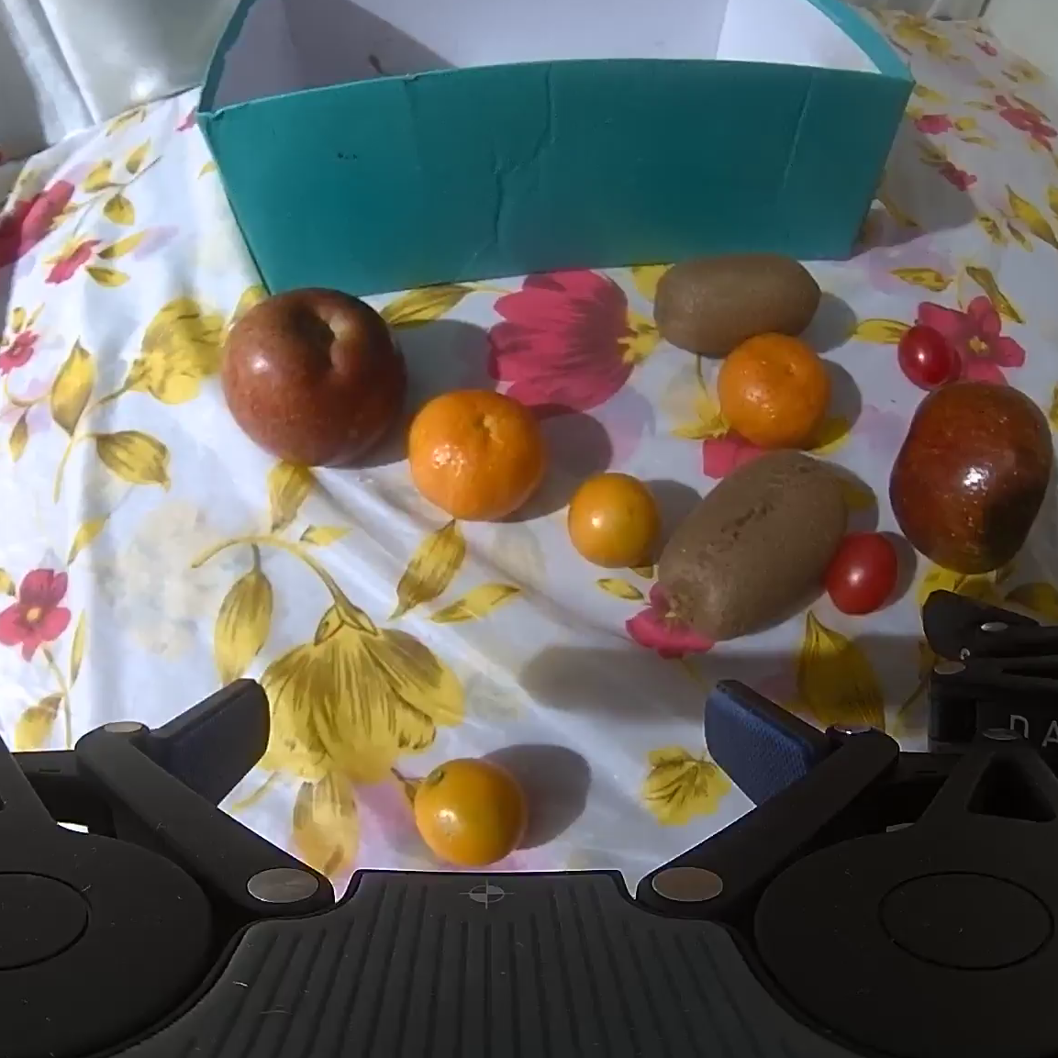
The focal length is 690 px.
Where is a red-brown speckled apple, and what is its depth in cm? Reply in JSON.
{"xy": [310, 368], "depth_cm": 21.7}
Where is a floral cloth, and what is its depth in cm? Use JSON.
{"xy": [15, 513], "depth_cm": 25.9}
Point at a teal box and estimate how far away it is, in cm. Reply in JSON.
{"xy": [463, 103], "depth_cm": 20.3}
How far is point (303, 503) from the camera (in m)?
0.25
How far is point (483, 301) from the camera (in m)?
0.28
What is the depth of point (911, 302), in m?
0.28
